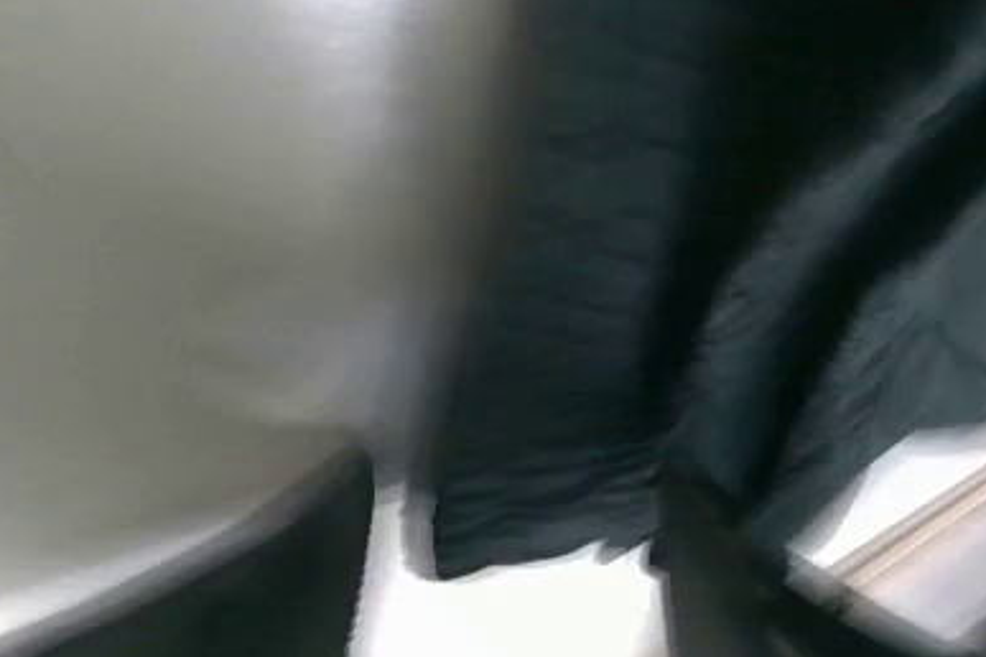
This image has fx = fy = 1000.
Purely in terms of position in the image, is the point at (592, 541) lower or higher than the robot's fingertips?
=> lower
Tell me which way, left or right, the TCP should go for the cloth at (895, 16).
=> right
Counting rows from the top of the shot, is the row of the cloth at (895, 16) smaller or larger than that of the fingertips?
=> smaller
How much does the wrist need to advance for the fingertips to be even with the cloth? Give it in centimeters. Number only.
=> 3.1
